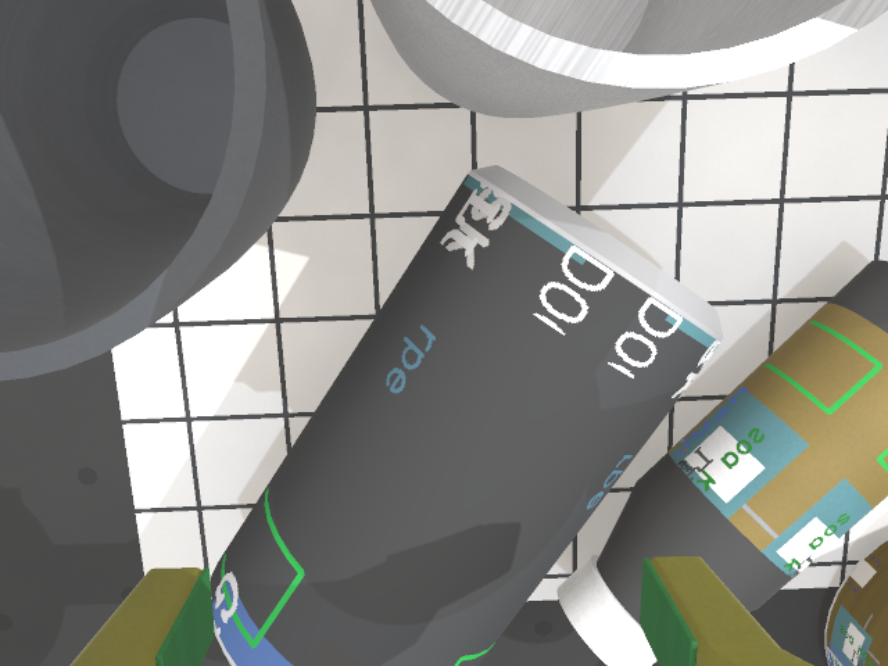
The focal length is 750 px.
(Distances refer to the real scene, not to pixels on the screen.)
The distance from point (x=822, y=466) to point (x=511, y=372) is 8.4 cm.
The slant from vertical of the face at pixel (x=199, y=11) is 17 deg.
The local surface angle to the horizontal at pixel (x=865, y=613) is 90 deg.
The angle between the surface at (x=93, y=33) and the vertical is 16 deg.
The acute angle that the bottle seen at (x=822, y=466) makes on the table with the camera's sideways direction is 47 deg.
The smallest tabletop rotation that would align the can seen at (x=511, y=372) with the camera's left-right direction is 57 deg.
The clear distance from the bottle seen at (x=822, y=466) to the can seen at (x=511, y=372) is 1.7 cm.
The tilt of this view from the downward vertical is 14 deg.
